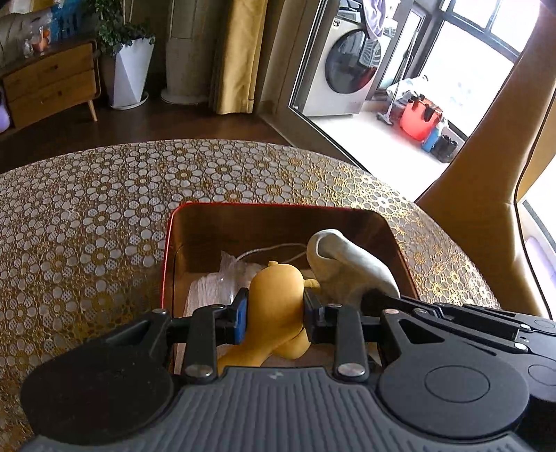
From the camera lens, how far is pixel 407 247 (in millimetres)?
296

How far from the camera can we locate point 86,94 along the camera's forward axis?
902 millimetres

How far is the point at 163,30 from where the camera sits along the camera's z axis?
0.993m

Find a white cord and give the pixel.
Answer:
[251,252]

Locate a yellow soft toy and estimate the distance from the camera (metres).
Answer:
(275, 296), 0.125 metres

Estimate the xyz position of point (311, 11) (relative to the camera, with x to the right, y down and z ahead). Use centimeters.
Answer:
(16.3, -99.3, 85.5)

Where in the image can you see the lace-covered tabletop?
[87,216]

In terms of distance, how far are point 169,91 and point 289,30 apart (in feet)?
2.455

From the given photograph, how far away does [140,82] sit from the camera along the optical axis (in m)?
1.111

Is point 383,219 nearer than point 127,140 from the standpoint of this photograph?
Yes

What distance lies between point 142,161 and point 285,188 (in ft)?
0.599

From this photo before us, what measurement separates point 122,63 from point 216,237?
127.2cm

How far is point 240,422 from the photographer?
0.151 feet

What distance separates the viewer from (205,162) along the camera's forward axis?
306 millimetres

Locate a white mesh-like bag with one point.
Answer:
[209,289]

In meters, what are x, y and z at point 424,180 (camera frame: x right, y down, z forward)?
(0.984, -0.334, 1.500)

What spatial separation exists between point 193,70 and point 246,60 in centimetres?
30.5

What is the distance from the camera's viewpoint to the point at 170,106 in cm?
124.2

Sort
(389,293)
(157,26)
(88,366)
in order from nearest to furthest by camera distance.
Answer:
(88,366)
(389,293)
(157,26)

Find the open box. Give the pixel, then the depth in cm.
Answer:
[167,264], 15.6 cm

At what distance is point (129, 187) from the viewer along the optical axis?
25.8cm

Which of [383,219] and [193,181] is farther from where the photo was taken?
[193,181]
